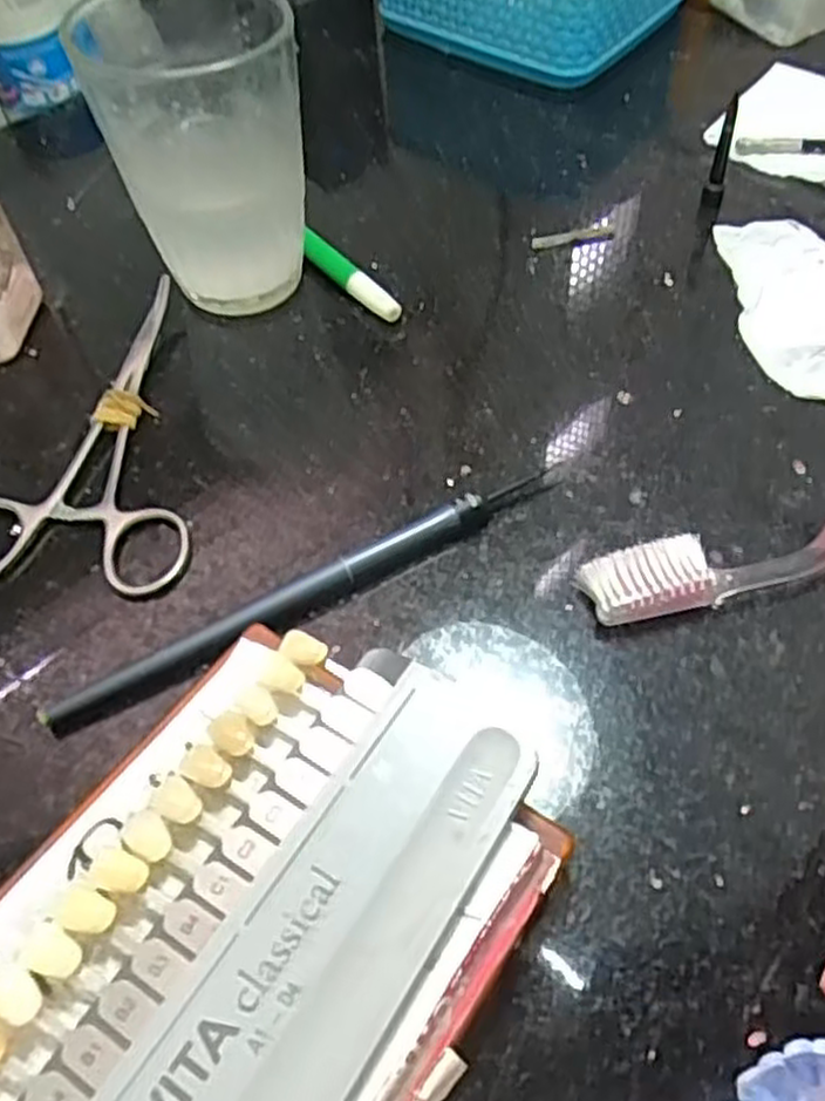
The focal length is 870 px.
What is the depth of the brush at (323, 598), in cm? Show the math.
Opposite edges: (46, 726), (556, 474)
Physical span across the line of sight ≈ 16.0 cm
Span in pixels = √((556 − 46)² + (726 − 474)²) = 569 px
Depth = focal length × physical span / span in pixels = 870 × 16.0 / 569 = 24.5 cm
